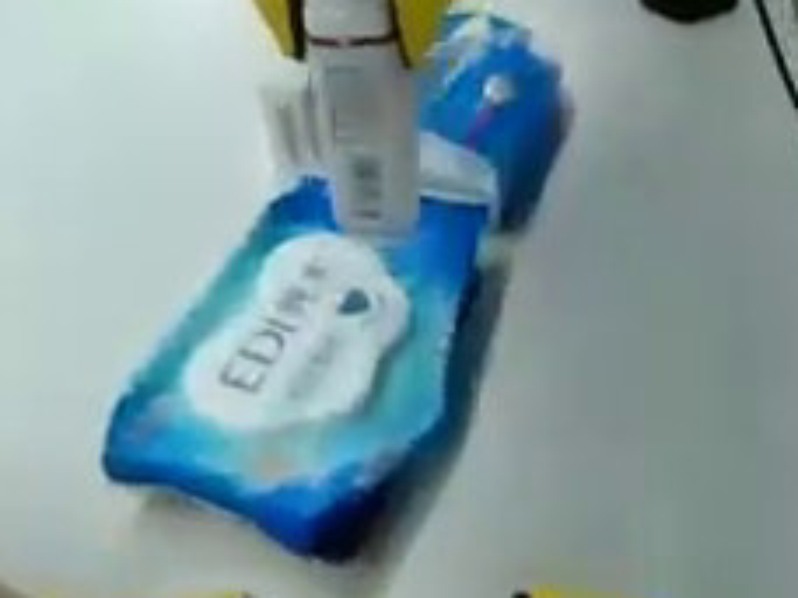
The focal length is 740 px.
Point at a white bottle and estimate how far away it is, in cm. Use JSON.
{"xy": [351, 47], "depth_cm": 21.1}
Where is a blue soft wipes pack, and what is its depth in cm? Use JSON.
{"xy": [306, 379], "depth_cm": 28.5}
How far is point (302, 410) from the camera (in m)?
0.275
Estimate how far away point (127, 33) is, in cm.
57.3
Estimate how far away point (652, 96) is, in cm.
45.3
